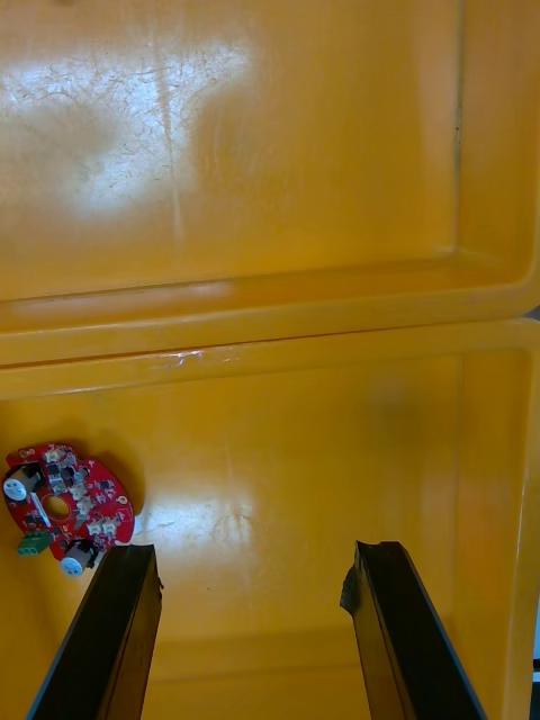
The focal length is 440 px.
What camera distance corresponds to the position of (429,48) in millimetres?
218

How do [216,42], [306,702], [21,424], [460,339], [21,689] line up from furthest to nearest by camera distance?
[306,702] > [21,689] > [21,424] > [216,42] > [460,339]

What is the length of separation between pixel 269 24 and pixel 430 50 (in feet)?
0.266

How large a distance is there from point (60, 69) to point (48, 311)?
0.399ft

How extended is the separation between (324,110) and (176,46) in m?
0.080

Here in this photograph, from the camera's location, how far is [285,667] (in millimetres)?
339

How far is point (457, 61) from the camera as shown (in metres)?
0.219

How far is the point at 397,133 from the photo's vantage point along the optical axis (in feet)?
0.752

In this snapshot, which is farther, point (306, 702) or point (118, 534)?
point (306, 702)

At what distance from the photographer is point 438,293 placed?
0.190 m

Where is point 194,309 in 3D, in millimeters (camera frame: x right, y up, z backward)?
(-30, 18, -202)

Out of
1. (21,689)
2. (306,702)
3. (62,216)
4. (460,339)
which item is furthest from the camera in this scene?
(306,702)

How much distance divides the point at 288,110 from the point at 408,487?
0.787ft

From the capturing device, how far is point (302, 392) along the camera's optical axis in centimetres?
27.1

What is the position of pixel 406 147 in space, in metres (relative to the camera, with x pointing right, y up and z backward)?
(0.078, 0.106, -0.231)

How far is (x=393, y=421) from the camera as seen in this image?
0.277m

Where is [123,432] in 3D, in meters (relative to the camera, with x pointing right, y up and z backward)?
(-0.086, -0.053, -0.279)

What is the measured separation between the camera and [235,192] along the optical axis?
0.781 ft

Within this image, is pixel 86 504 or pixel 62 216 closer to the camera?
pixel 62 216

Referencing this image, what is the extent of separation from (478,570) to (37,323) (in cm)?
29.4

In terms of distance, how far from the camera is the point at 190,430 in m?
0.279

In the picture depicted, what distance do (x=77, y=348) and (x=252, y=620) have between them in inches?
9.93

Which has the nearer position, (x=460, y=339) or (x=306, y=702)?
(x=460, y=339)
